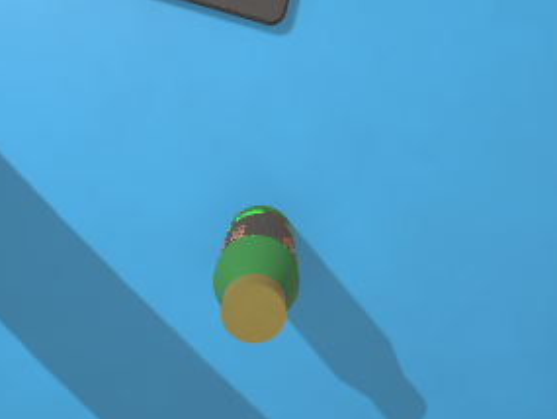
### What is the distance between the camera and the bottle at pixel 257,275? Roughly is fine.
0.23m

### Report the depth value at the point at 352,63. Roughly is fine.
0.33m

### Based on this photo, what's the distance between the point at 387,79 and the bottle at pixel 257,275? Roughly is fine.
0.17m

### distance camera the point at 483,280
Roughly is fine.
0.36m

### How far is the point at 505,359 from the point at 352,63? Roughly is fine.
0.25m

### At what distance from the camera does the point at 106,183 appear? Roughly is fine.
0.35m

